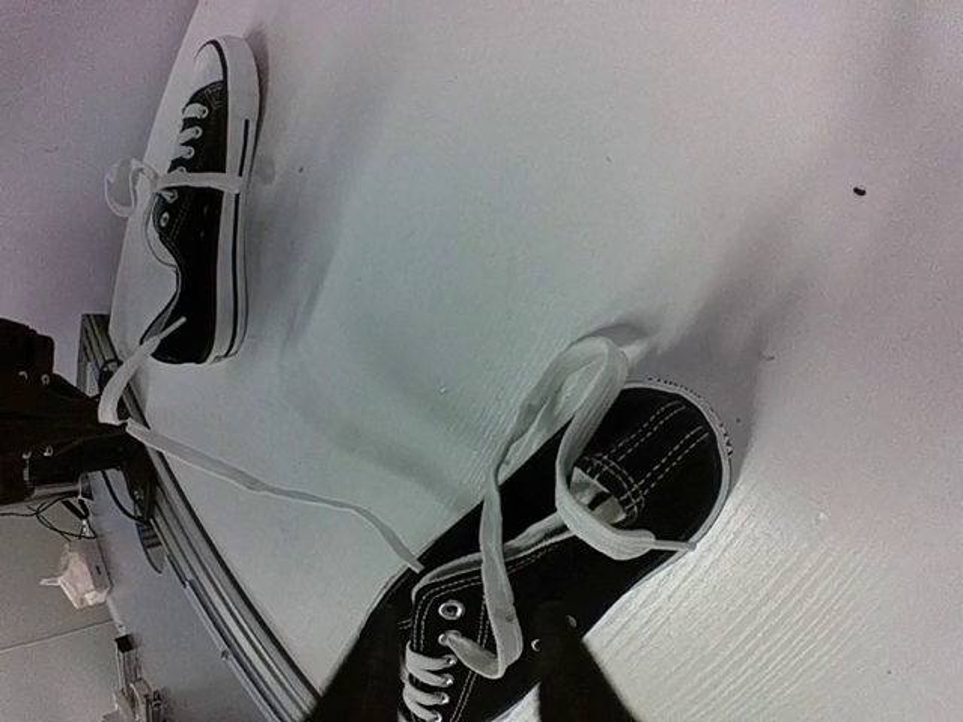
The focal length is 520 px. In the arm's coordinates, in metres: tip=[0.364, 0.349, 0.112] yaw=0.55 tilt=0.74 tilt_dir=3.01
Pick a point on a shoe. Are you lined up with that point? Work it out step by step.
Shoe: pixel (196, 202)
Spot straight below the gripper: (583, 543)
Offset right in the picture ≈ -0.283 m
Offset up in the picture ≈ 0.156 m
Picture right, in the arm's axes = (cos(yaw), sin(yaw)) = (cos(0.55), sin(0.55)) = (0.853, 0.523)
Picture up, in the arm's axes = (-sin(yaw), cos(yaw)) = (-0.523, 0.853)
Move = offset right × picture right + offset up × picture up = -0.283 × (0.853, 0.523) + 0.156 × (-0.523, 0.853) = (-0.323, -0.015) m
Goal = tip + move = (0.364, 0.349) + (-0.323, -0.015) = (0.041, 0.334) m
Length of the move = √((-0.323)² + (-0.015)²) = 0.323 m
Lined up (within 0.02 m)? 0.323 ≥ 0.02, so no
